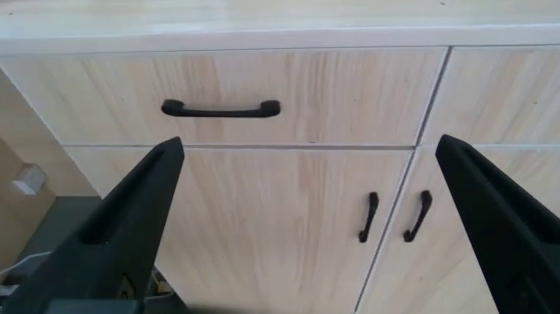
Q: please estimate depth for the black handle at (220, 113)
A) 36.9 centimeters B) 23.1 centimeters
A: A) 36.9 centimeters
Q: depth from camera for the spot at pixel (516, 37)
A) 21.0 centimeters B) 30.3 centimeters
A: B) 30.3 centimeters
Q: From where this photo was taken, how far away is the spot at pixel (11, 241)?
A) 117.3 centimeters B) 58.4 centimeters C) 29.1 centimeters D) 14.5 centimeters
A: A) 117.3 centimeters
Q: Which of the spot at pixel (336, 82) and the spot at pixel (290, 170) is at the greater distance from the camera?
A) the spot at pixel (336, 82) B) the spot at pixel (290, 170)
A: B) the spot at pixel (290, 170)
